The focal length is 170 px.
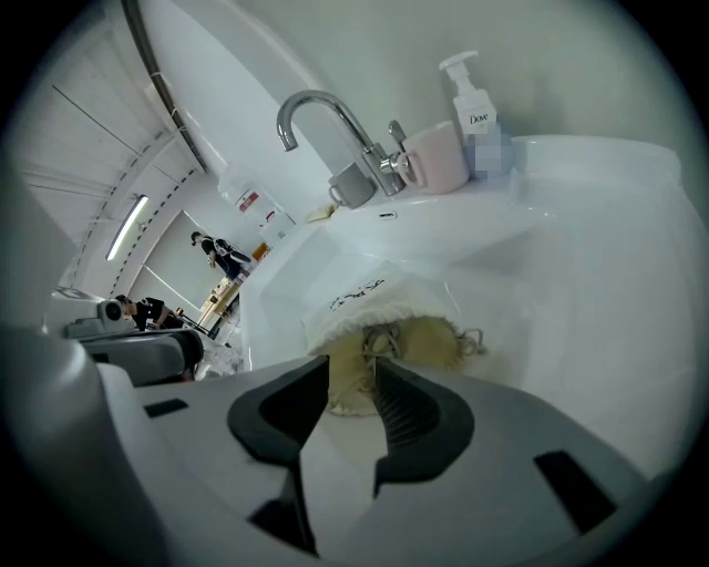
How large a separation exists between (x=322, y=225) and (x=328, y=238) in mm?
51

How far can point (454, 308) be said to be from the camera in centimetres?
24.6

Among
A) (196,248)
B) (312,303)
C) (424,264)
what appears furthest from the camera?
(196,248)

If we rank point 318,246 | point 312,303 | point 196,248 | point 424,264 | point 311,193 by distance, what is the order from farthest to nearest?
1. point 196,248
2. point 311,193
3. point 318,246
4. point 312,303
5. point 424,264

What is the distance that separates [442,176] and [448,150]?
0.129ft

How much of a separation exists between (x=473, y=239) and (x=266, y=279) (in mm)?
570

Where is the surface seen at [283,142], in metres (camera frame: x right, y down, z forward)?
(-0.106, -0.211, 0.207)

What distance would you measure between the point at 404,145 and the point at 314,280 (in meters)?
0.465

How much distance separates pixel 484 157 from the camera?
6.30 inches

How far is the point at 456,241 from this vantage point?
0.834 ft

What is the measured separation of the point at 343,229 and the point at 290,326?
32.0cm

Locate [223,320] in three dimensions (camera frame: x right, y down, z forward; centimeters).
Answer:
(-332.0, 111.2, 364.6)

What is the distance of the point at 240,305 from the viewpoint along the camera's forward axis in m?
0.454

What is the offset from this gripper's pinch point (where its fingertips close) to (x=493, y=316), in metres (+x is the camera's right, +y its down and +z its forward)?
(0.212, 0.002, 0.088)

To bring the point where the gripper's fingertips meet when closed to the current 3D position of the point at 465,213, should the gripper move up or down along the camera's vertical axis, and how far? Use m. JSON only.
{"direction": "up", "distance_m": 0.150}

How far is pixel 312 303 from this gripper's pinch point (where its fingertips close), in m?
0.406

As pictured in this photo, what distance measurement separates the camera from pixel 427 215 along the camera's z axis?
269 mm

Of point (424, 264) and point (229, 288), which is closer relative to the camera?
point (424, 264)

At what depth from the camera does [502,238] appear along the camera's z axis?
0.188 meters

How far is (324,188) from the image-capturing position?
636 mm

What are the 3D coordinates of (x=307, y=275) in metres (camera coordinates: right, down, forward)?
(-0.149, -0.009, 0.558)

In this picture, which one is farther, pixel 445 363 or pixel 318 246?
pixel 318 246

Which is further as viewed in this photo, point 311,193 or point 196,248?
point 196,248

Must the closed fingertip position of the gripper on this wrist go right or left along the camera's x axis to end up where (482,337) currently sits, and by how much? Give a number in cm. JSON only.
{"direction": "right", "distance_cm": 18.9}

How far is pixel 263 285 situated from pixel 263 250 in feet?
10.764

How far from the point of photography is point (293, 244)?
0.601 metres

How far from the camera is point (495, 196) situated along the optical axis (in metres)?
0.165
